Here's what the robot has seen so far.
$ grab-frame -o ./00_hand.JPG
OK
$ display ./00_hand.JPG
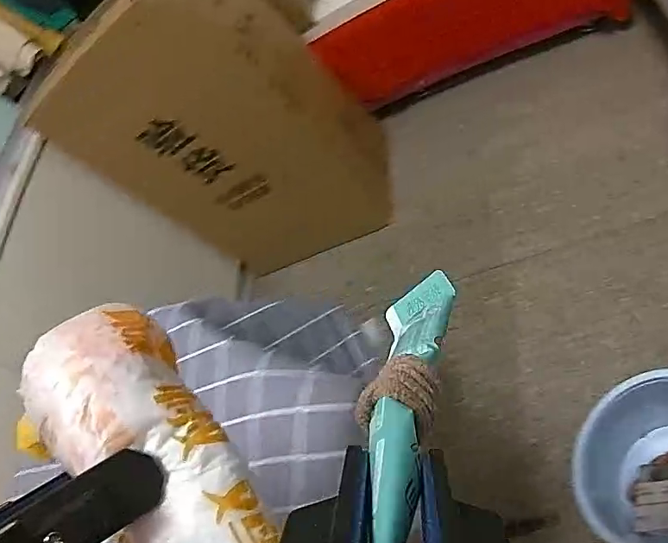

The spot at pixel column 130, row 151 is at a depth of 110.7 cm.
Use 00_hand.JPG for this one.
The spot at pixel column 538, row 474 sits 85.3 cm from the camera.
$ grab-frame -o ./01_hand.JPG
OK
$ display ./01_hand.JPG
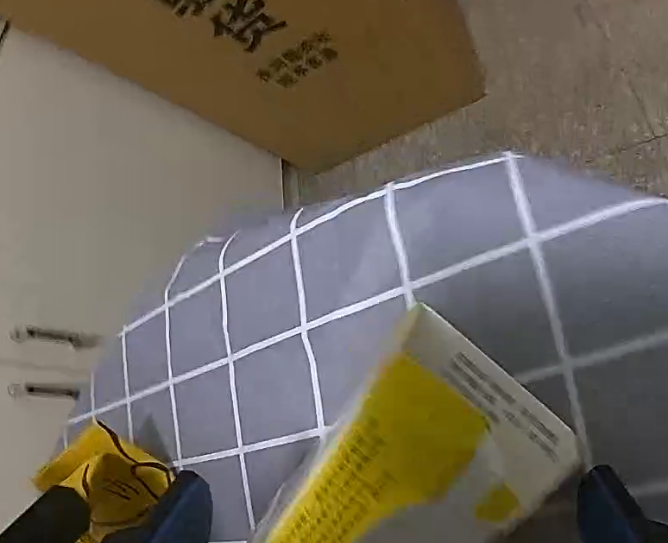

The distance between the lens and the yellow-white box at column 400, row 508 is 9.2 cm.
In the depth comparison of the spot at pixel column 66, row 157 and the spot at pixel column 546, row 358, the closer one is the spot at pixel column 546, row 358.
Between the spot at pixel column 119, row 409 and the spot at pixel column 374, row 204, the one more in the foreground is the spot at pixel column 374, row 204.
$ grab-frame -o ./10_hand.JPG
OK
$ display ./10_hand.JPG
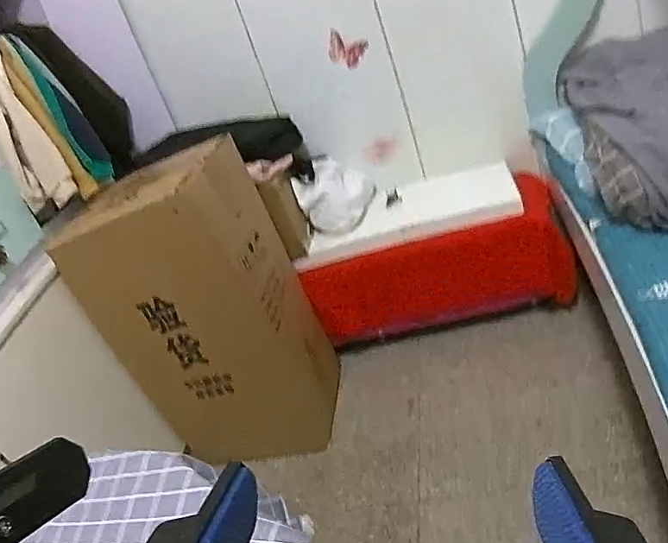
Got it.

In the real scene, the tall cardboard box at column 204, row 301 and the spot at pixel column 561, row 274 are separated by 99.0 cm, point to point.
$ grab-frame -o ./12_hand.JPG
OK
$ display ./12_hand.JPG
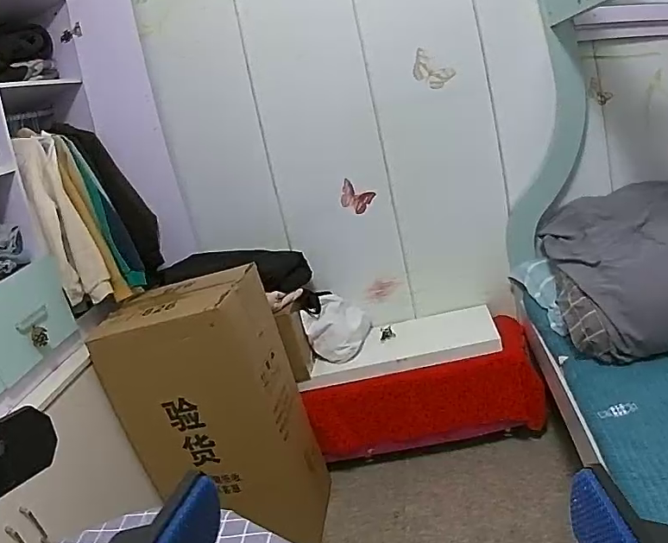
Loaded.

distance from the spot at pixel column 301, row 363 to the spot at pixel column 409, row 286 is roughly 50.5 cm
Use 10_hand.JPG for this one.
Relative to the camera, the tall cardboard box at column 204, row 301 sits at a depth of 121.2 cm.
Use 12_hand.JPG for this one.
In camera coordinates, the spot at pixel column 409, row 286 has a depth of 194.0 cm.
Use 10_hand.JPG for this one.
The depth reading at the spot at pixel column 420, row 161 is 171.3 cm.
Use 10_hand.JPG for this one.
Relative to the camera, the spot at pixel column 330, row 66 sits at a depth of 157.3 cm.
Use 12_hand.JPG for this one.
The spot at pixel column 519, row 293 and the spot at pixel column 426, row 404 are 53.3 cm apart.
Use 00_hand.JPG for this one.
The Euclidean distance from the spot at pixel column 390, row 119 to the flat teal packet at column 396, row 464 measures 150.7 cm.
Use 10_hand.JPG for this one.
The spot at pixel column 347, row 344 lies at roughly 177.6 cm from the camera.
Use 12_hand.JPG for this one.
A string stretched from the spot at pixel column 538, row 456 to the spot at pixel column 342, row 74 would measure 144.1 cm.
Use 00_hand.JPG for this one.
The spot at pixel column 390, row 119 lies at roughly 152.4 cm from the camera.
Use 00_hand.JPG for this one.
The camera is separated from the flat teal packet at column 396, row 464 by 10.6 cm.
